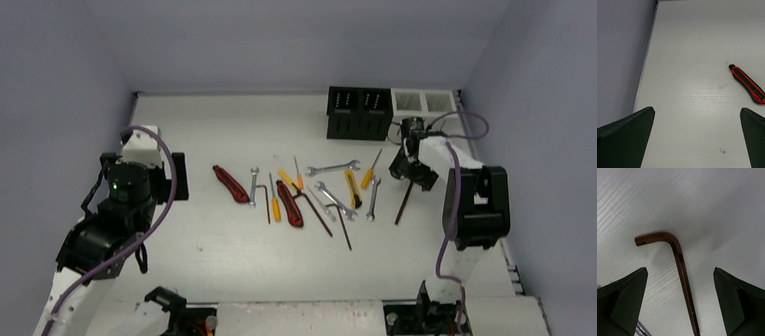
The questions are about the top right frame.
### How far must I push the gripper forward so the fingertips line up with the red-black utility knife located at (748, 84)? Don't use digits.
Two hundred nineteen millimetres

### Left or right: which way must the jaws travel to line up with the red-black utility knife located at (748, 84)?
Right

